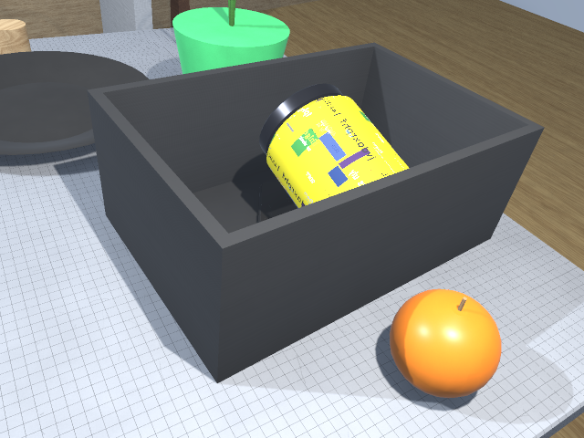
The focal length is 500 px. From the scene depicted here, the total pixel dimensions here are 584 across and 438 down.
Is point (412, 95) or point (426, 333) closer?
point (426, 333)

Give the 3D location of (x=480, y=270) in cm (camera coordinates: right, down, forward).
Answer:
(16.7, 4.6, 44.4)

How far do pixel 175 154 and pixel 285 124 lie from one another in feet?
0.375

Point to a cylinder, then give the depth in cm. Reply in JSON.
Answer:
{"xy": [9, 36], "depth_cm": 63.6}

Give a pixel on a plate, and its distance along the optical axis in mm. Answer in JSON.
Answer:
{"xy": [13, 102], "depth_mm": 572}

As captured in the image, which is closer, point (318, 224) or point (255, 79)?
point (318, 224)

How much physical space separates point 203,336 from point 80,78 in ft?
1.493

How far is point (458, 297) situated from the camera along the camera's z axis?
32.5 centimetres

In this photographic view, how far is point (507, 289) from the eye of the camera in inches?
16.89

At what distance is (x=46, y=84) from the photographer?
617 mm

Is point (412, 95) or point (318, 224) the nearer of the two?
point (318, 224)

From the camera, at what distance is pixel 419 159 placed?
0.512 metres

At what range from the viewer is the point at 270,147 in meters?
0.397

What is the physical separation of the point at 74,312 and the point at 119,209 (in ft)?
0.285

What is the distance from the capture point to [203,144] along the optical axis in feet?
1.487

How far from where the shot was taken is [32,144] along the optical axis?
505 millimetres

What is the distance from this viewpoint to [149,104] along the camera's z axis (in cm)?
39.7

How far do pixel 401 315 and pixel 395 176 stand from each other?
0.091 m

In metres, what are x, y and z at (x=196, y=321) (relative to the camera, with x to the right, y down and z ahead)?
(-0.062, 0.067, 0.321)

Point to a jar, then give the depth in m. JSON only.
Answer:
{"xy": [324, 145], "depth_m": 0.369}
